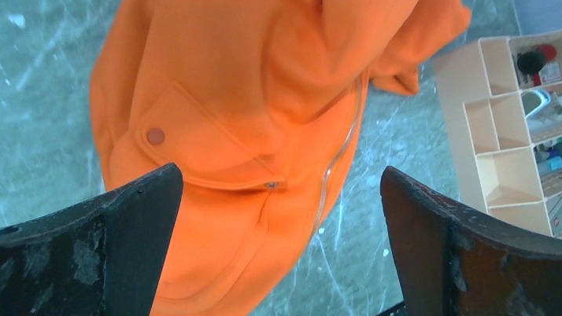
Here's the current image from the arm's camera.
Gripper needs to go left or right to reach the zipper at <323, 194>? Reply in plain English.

From the hand's current position, the zipper at <323, 194> is to the right.

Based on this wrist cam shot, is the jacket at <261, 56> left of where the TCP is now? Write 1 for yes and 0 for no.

1

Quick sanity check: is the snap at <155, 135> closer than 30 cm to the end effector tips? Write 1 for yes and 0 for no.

1

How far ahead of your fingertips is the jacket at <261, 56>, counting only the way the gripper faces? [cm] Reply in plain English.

The approach depth from the fingertips to the jacket at <261, 56> is about 18.5 cm.

